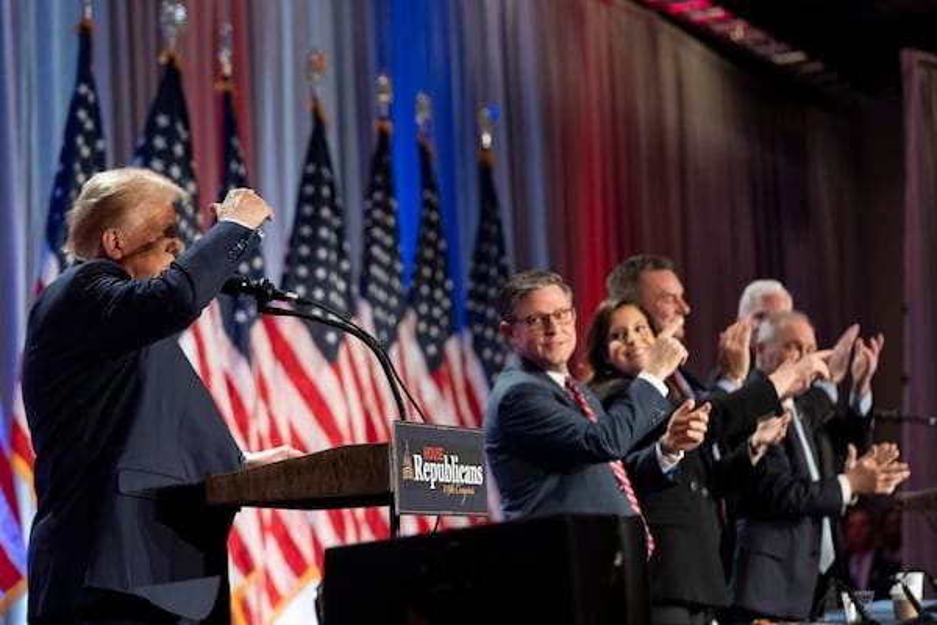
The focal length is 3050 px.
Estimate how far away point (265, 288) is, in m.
5.204
